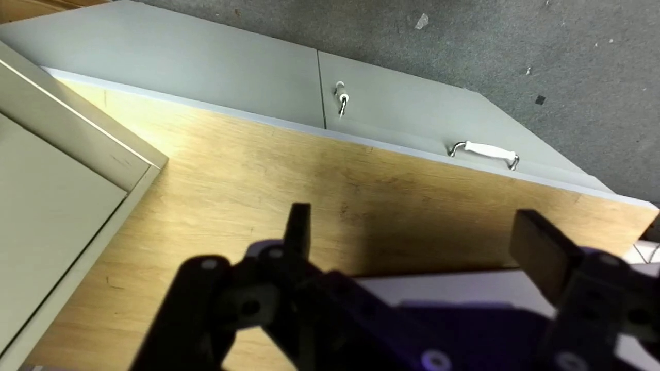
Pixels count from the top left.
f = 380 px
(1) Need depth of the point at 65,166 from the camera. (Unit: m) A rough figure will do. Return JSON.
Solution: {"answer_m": 0.42}
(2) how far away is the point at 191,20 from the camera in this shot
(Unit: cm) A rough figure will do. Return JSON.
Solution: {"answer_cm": 103}
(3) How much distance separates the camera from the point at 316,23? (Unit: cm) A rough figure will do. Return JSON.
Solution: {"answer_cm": 126}
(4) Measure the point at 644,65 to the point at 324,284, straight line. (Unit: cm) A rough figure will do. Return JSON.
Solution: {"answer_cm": 180}
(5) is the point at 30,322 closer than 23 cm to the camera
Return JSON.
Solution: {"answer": false}
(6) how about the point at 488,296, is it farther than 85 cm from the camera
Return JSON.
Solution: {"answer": false}
